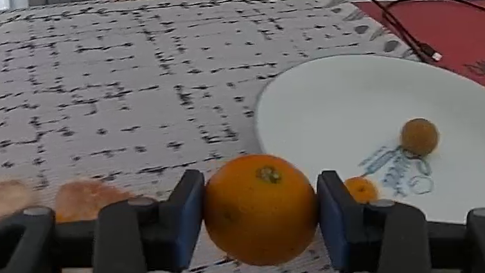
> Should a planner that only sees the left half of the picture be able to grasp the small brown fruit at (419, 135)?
no
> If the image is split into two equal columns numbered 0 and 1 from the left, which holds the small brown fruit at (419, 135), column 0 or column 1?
column 1
